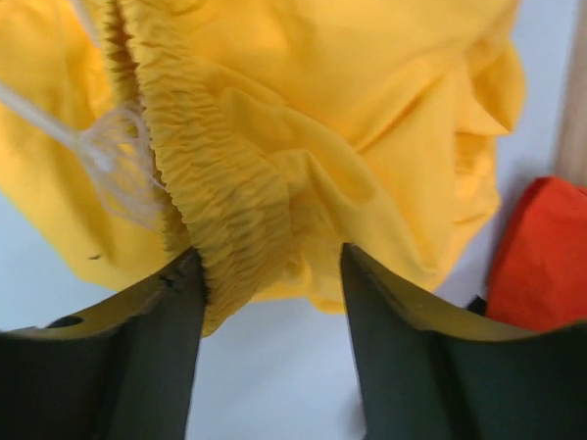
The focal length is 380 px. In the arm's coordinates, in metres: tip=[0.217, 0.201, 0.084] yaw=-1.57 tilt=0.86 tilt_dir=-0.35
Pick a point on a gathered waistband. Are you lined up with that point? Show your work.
Gathered waistband: pixel (215, 215)
Going straight down, the gripper lands at: (270, 248)
Error right in the image ≈ -0.025 m
Error up in the image ≈ 0.015 m
Image right, in the arm's axes = (cos(yaw), sin(yaw)) = (cos(-1.57), sin(-1.57)) = (0.001, -1.000)
Image up, in the arm's axes = (-sin(yaw), cos(yaw)) = (1.000, 0.001)
Move = error right · image right + error up · image up = -0.025 · (0.001, -1.000) + 0.015 · (1.000, 0.001) = (0.015, 0.025) m
Target = tip + move = (0.217, 0.201) + (0.015, 0.025) = (0.232, 0.226) m
Distance to move = √(0.015² + 0.025²) = 0.029 m
Lined up (within 0.02 m)? 0.029 ≥ 0.02, so no
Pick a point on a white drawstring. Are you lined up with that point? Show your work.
White drawstring: pixel (97, 146)
Going straight down, the gripper lands at: (270, 248)
Error right in the image ≈ -0.062 m
Error up in the image ≈ 0.040 m
Image right, in the arm's axes = (cos(yaw), sin(yaw)) = (cos(-1.57), sin(-1.57)) = (0.001, -1.000)
Image up, in the arm's axes = (-sin(yaw), cos(yaw)) = (1.000, 0.001)
Move = error right · image right + error up · image up = -0.062 · (0.001, -1.000) + 0.040 · (1.000, 0.001) = (0.040, 0.062) m
Target = tip + move = (0.217, 0.201) + (0.040, 0.062) = (0.257, 0.263) m
Distance to move = √(0.040² + 0.062²) = 0.074 m
Lined up (within 0.02 m)? 0.074 ≥ 0.02, so no
